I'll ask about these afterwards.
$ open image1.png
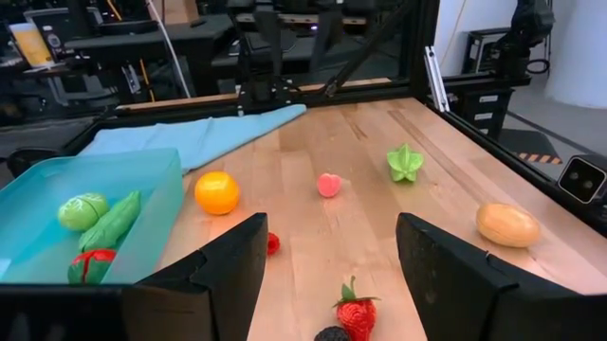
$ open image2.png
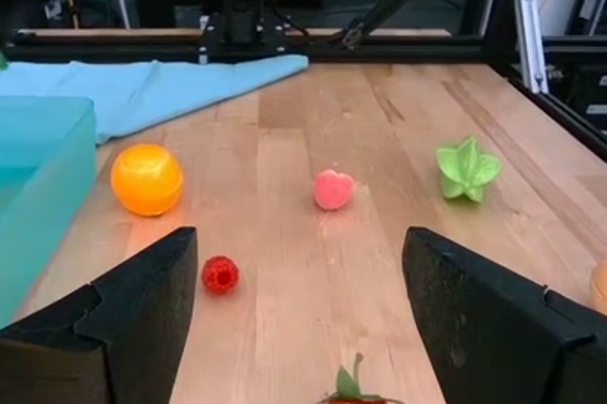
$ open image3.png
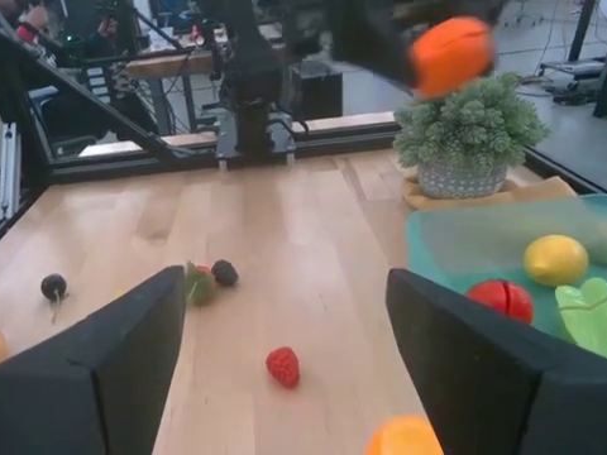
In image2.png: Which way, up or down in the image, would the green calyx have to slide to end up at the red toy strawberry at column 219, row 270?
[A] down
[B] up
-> [B]
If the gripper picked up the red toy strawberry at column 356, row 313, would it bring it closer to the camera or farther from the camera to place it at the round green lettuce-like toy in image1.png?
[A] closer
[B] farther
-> [B]
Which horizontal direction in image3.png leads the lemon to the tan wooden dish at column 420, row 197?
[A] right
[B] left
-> [B]
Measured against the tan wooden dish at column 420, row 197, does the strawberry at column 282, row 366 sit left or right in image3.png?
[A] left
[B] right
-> [A]
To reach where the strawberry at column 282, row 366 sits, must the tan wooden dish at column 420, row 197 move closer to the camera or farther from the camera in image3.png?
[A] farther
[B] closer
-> [B]
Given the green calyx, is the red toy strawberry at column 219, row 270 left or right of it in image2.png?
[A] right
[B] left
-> [B]
